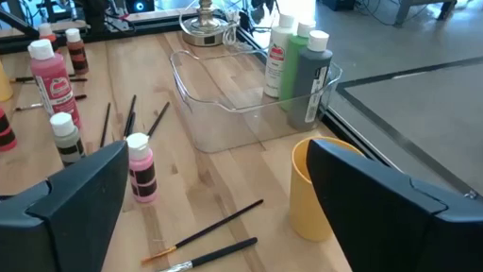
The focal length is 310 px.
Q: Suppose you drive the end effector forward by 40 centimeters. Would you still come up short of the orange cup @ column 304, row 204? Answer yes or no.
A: No
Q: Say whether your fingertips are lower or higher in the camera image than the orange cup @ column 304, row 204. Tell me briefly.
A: In the camera image, the fingertips appear higher than the orange cup @ column 304, row 204.
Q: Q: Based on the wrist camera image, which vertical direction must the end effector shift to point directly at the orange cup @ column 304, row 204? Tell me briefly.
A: Shift down.
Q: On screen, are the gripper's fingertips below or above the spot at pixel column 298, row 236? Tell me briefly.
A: The gripper's fingertips appear above the spot at pixel column 298, row 236 in the shot.
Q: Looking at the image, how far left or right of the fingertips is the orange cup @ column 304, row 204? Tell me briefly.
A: Probably 10.7 centimeters right.
